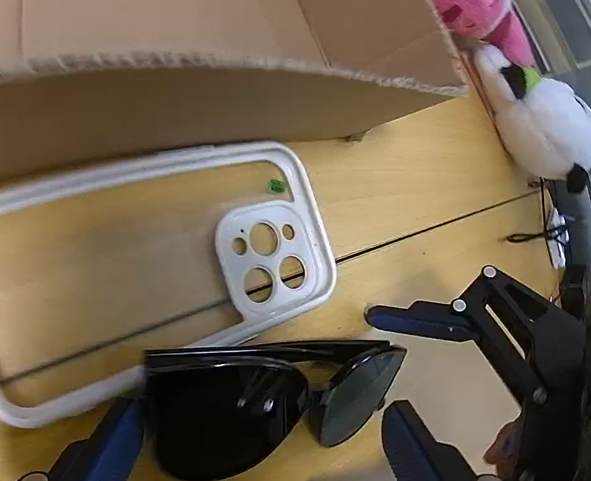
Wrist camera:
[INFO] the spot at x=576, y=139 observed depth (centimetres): 37.5
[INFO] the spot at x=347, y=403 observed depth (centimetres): 16.8
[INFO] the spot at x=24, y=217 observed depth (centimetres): 12.1
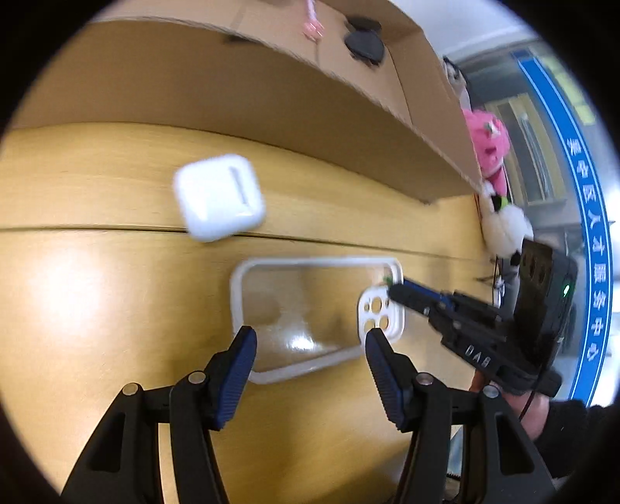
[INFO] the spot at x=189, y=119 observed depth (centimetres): 10.9
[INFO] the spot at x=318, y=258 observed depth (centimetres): 17.3
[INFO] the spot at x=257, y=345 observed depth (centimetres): 14.3
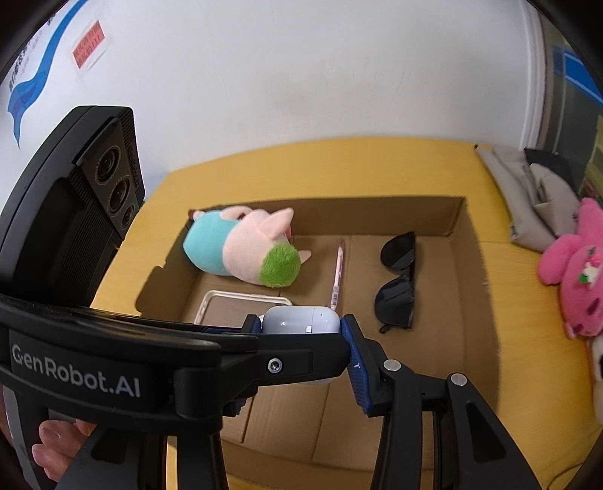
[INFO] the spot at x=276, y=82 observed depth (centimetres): 50.9
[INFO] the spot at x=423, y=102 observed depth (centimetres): 47.2
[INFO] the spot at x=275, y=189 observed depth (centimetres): 52.6
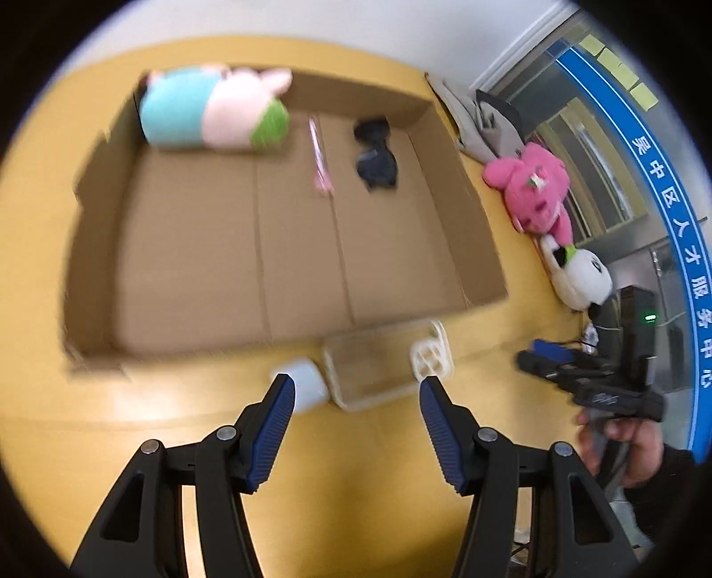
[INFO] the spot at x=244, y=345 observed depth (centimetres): 25.9
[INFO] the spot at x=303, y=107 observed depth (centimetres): 35.1
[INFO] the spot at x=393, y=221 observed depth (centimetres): 36.4
